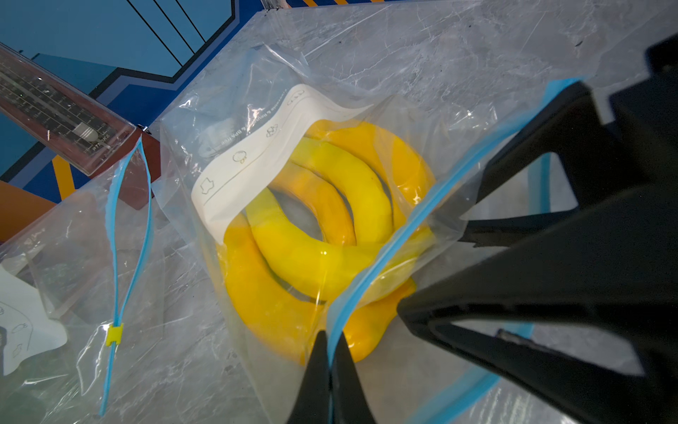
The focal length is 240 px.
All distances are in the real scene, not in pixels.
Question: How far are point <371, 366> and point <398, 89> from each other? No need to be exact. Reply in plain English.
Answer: A straight line from point <371, 366> to point <398, 89> would be 0.27 metres long.

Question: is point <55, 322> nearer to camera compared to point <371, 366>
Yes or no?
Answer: no

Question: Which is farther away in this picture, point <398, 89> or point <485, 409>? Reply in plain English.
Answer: For point <398, 89> versus point <485, 409>, the deeper object is point <398, 89>.

